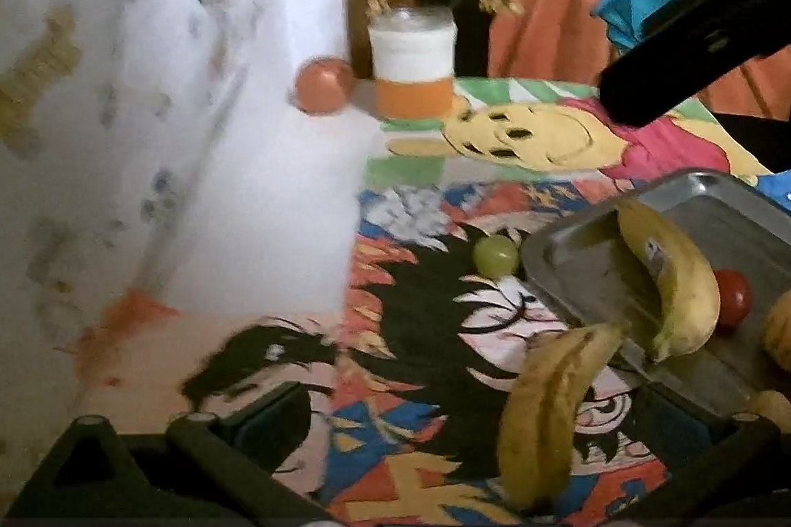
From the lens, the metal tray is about 30.7 cm away.
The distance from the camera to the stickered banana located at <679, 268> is 24.6 cm.
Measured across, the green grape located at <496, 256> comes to 2.7 cm.
